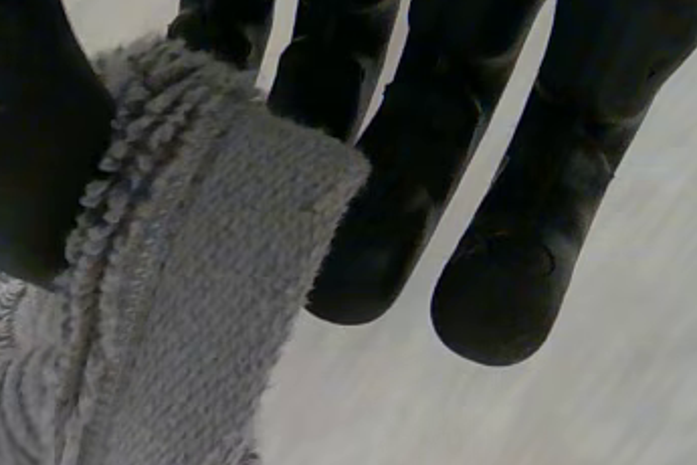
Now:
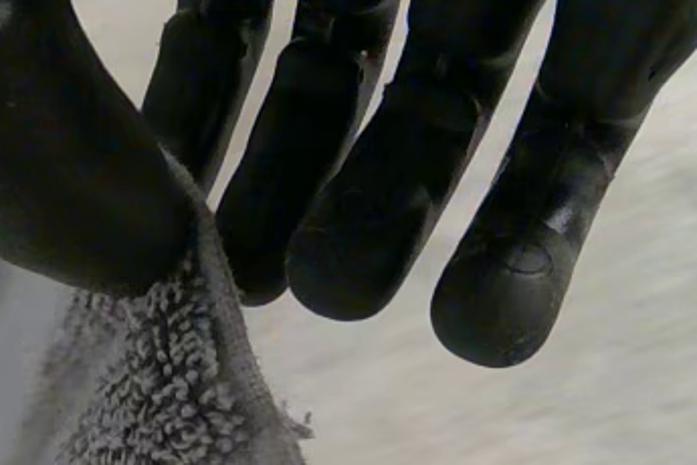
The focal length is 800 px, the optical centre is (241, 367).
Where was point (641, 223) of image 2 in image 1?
out of view
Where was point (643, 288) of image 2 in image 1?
out of view
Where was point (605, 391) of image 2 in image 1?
out of view
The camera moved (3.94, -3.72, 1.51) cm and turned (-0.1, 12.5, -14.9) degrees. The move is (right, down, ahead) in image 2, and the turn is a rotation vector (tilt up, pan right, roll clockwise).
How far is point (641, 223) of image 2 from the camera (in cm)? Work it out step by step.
In image 1: out of view, so can't triangulate
Depth ≈ 55.7 cm
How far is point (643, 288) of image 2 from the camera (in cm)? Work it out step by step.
In image 1: out of view, so can't triangulate
Depth ≈ 55.3 cm
